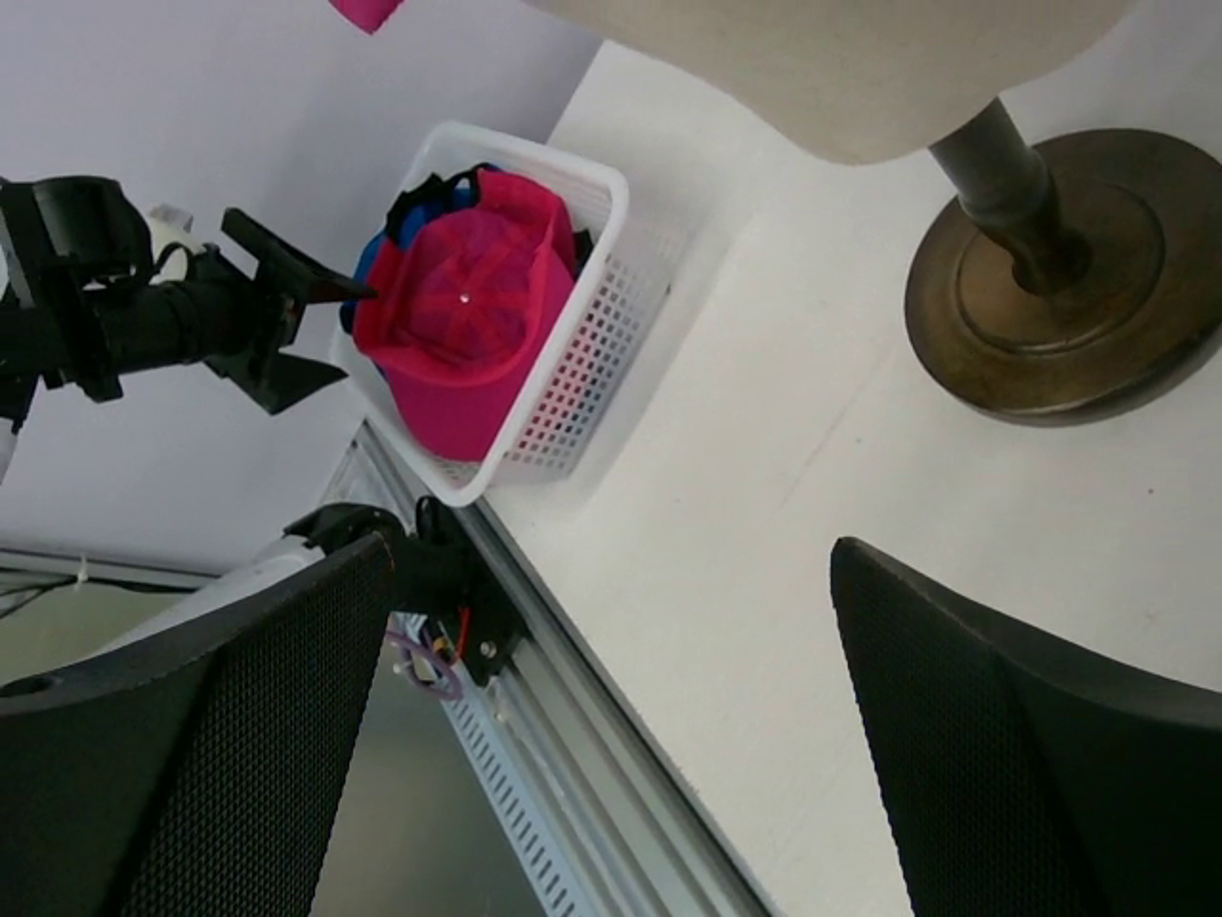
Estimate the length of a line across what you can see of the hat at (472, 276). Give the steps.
Real size: about 22.5 cm
Endpoints: (401, 414), (523, 179)
Size in pixels = sqrt((523 - 401)^2 + (414 - 179)^2) = 265 px
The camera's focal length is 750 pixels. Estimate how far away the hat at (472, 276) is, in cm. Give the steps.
Depth = focal length * real size / size in pixels = 750 * 22.5 / 265 = 63.7 cm
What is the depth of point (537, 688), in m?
0.579
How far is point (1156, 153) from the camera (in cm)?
35.5
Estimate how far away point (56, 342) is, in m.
0.438
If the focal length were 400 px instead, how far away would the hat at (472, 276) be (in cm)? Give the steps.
Depth = focal length * real size / size in pixels = 400 * 22.5 / 265 = 34.0 cm
